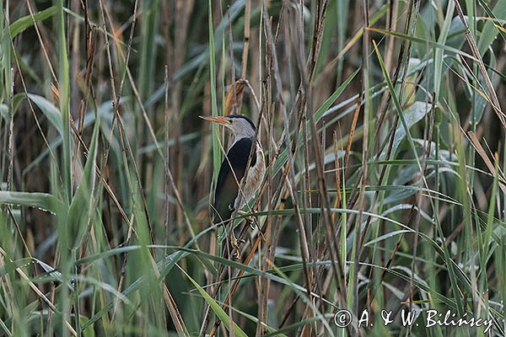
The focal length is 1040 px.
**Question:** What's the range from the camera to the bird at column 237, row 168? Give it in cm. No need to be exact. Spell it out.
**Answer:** one hundred seventy-three centimetres

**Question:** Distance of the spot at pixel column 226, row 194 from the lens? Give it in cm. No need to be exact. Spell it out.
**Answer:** one hundred sixty-seven centimetres

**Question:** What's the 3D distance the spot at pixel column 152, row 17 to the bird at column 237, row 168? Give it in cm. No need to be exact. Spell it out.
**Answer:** thirty-five centimetres

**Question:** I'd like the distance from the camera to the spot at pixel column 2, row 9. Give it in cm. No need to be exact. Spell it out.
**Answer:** one hundred thirty-nine centimetres

